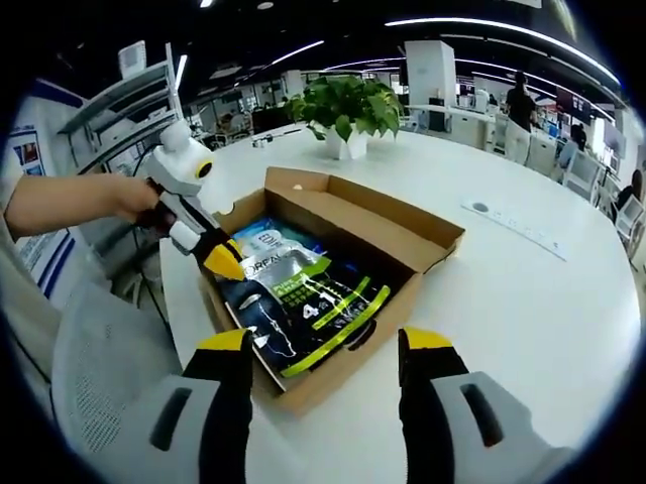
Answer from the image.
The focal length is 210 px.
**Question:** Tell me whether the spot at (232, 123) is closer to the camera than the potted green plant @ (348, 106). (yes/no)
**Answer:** no

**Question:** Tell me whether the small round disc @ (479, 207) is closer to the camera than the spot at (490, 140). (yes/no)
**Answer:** yes

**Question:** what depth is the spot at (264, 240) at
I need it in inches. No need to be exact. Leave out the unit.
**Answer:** 13

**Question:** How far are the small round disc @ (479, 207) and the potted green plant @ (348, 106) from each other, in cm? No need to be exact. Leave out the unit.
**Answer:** 44

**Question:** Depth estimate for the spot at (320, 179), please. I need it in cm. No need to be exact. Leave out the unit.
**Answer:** 44

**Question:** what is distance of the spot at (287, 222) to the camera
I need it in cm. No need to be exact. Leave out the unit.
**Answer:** 34

